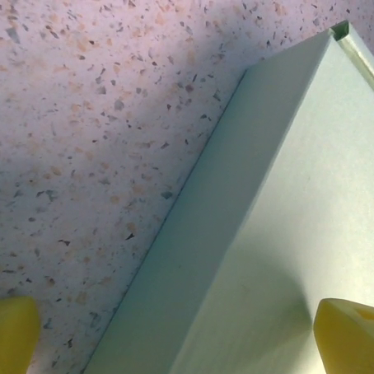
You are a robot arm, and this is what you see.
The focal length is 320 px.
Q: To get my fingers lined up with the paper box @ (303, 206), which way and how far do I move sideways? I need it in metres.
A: Right 0.038 m.
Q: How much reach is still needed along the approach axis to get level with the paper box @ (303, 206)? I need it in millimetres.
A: 17 mm.
